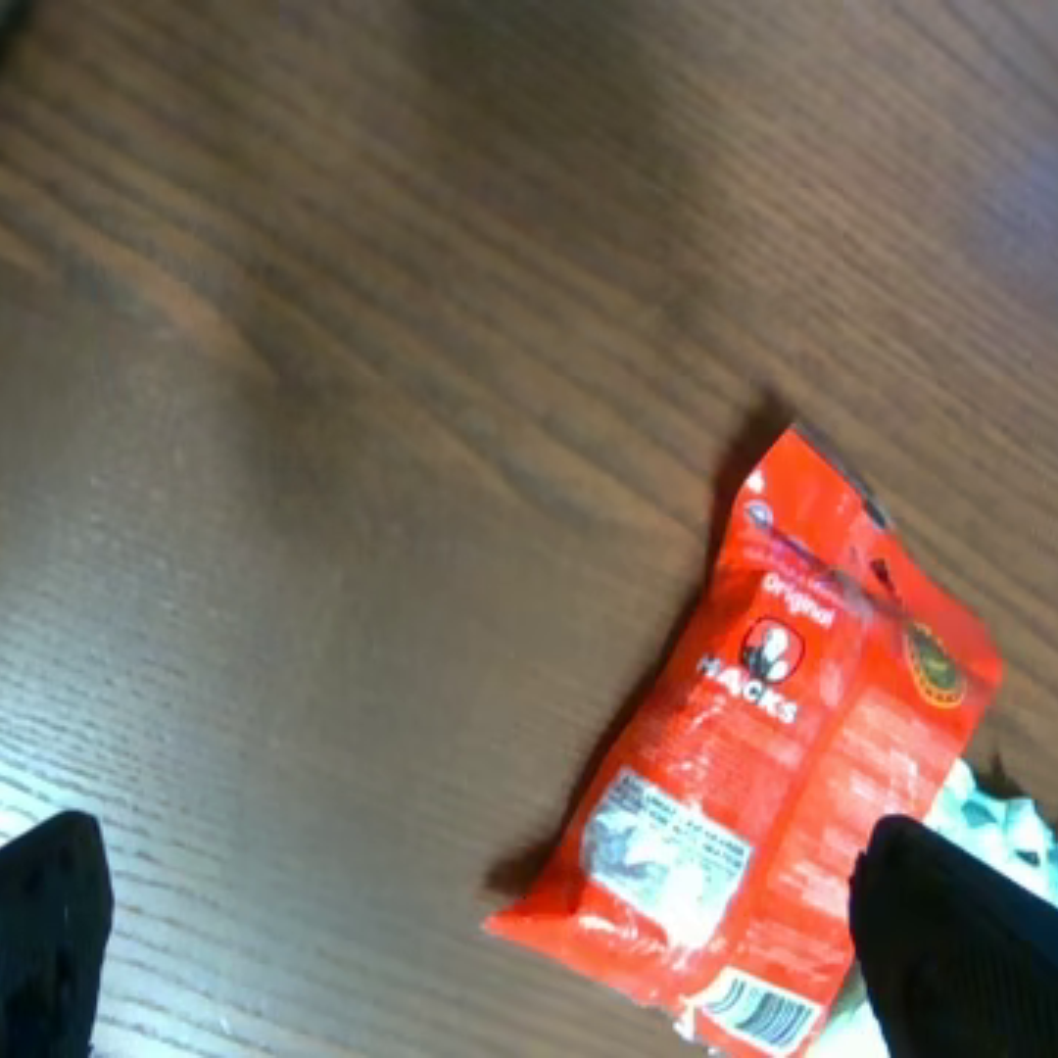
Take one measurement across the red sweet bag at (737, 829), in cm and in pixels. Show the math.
Real span ≈ 15.5 cm
Opposite edges: (638, 1000), (901, 548)
Span in pixels = √((901 - 638)² + (1000 - 548)²) = 523 px
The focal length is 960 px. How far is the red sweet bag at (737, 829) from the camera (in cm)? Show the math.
Depth = focal length · real span / span in pixels = 960 · 15.5 / 523 = 28.5 cm
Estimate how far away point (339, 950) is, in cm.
26.5
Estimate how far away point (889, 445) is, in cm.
30.7
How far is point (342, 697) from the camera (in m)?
0.262
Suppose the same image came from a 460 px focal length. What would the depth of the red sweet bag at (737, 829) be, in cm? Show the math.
Depth = focal length · real span / span in pixels = 460 · 15.5 / 523 = 13.6 cm
